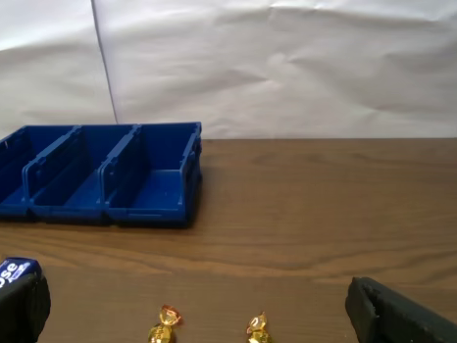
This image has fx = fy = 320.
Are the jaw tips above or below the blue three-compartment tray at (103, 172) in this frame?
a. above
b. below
b.
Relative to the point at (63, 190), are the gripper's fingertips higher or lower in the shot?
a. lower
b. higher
a.
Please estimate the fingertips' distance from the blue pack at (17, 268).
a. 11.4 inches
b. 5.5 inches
a.
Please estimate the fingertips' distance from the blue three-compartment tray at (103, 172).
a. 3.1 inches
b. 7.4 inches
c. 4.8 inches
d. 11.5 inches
d.
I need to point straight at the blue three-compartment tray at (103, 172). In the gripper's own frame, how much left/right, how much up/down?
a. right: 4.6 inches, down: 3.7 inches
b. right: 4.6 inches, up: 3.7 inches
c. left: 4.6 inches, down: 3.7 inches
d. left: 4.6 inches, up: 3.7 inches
c.
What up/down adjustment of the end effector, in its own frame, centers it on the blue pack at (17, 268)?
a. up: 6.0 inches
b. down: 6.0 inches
b.
